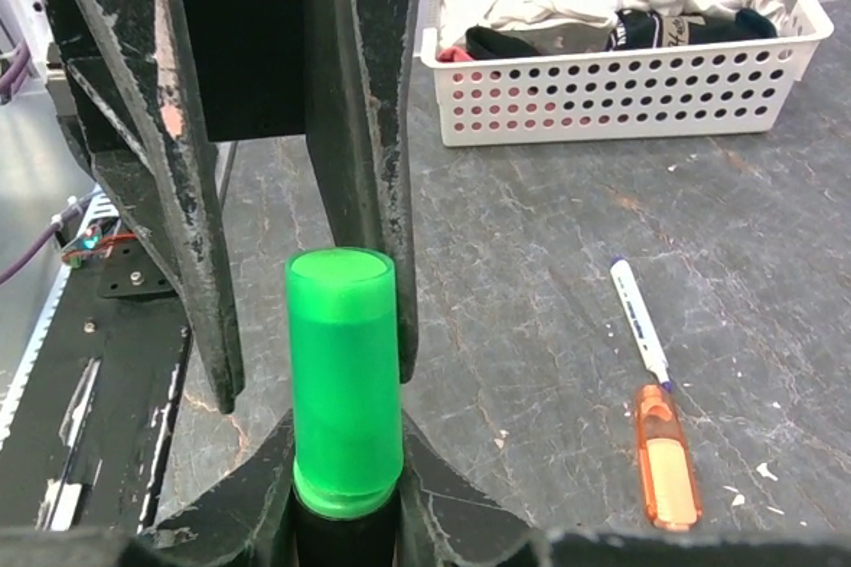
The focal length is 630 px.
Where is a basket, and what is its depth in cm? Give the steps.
Position in the image: (695, 90)
Opposite edges: (433, 73), (804, 73)
Span in pixels = 804 - 433 = 371 px
Real span ≈ 27.6 cm
Distance = focal length * real span / span in pixels = 630 * 27.6 / 371 = 46.9 cm
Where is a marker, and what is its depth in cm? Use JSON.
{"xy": [623, 274], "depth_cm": 43.0}
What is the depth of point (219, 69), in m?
0.14
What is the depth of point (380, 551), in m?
0.10
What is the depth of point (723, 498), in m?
0.33
